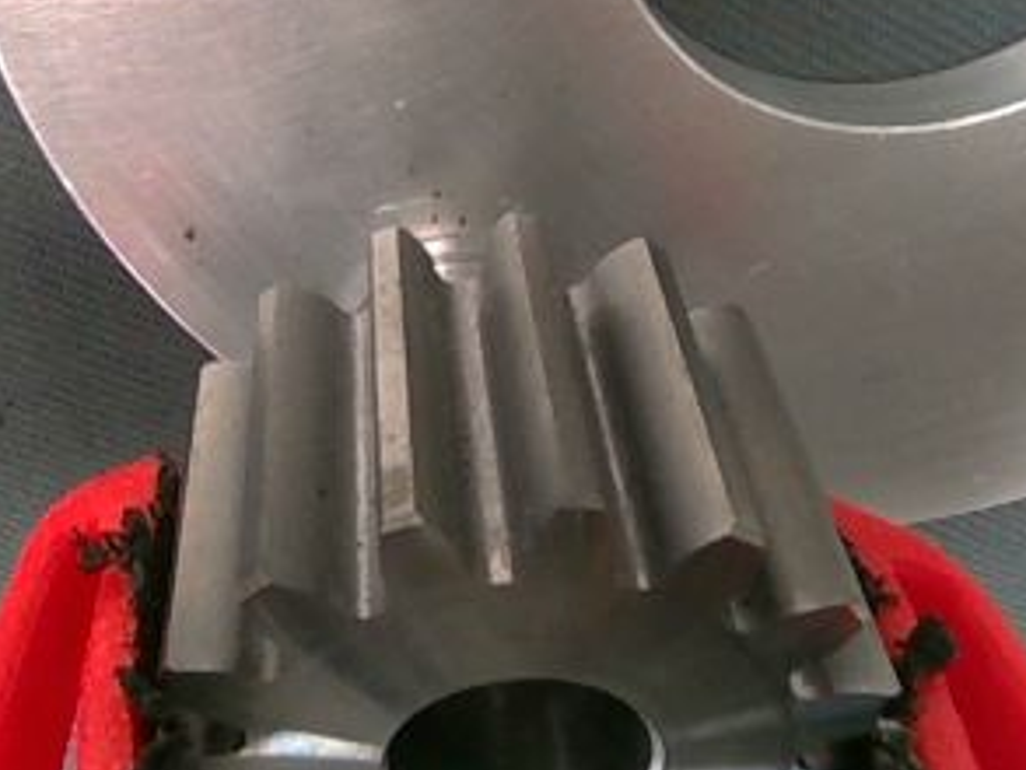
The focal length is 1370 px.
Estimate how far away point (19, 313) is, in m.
0.116
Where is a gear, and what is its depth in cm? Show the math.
Pixel: (527, 652)
Endpoints: (169, 639), (836, 530)
Size in the image = sqrt((836 - 169)^2 + (639 - 530)^2) = 676 px
Real size: about 3.7 cm
Depth = focal length * real size / size in the image = 1370 * 3.7 / 676 = 7.5 cm
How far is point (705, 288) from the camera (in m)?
0.109
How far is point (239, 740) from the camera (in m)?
0.078
